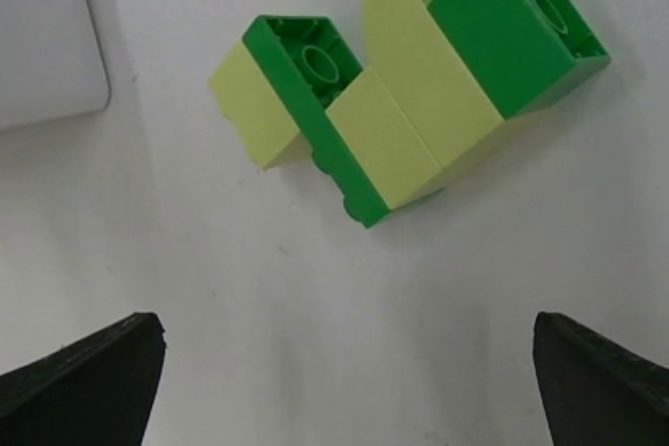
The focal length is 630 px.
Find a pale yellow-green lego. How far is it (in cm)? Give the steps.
Pixel: (271, 138)
Edges: (224, 60), (285, 162)
Size in pixels = √((285 − 224)² + (162 − 60)²) = 119 px
Physical size ≈ 3.3 cm
Distance from the camera = focal length × physical size / size in pixels = 630 × 3.3 / 119 = 17.5 cm
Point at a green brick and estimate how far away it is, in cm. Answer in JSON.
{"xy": [514, 26], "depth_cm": 13.0}
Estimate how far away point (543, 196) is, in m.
0.17
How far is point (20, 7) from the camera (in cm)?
22.1
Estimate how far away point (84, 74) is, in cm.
24.2
